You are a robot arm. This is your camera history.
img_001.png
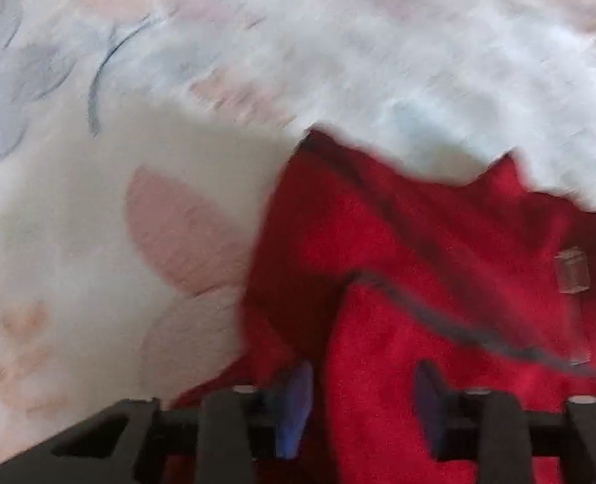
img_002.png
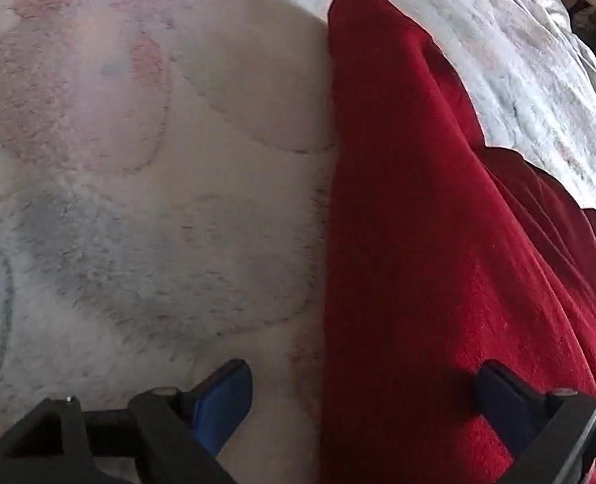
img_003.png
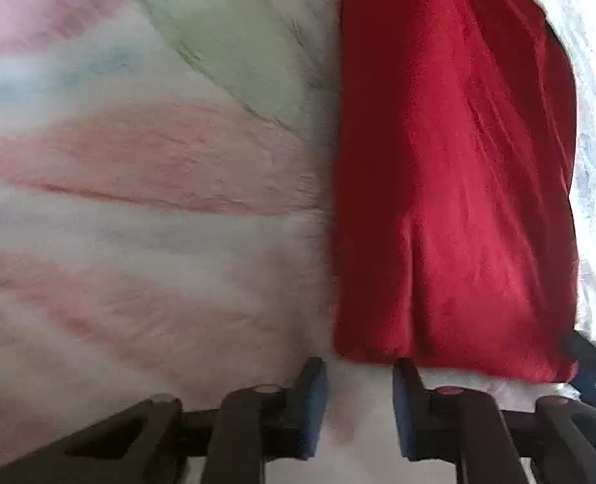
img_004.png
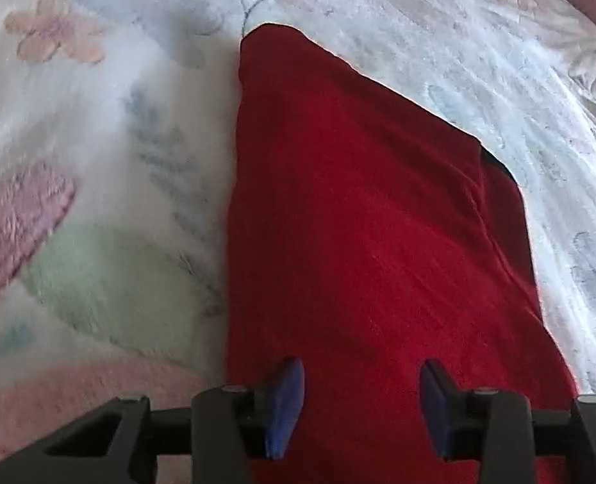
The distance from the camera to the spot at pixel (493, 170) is 33.3 centimeters.
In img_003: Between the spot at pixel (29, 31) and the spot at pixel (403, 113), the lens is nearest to the spot at pixel (29, 31).
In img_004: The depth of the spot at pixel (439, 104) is 49.0 centimeters.
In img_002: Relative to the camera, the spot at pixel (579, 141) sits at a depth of 52.7 centimeters.
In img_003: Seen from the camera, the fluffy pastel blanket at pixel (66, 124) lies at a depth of 10.7 centimeters.
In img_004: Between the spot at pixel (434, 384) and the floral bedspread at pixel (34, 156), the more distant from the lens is the floral bedspread at pixel (34, 156).
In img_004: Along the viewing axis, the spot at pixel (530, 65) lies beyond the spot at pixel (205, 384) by 79.3 centimeters.
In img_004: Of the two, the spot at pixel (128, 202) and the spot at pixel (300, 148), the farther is the spot at pixel (300, 148).
